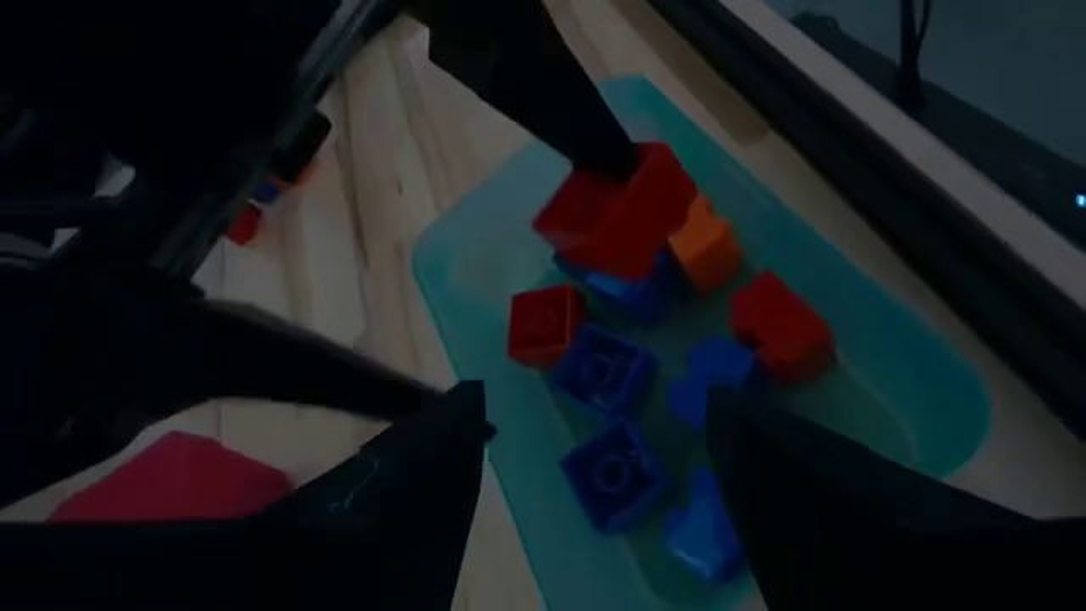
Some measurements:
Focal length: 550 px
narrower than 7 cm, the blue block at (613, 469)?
Yes.
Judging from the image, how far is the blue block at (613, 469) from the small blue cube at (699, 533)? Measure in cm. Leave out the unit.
4.4
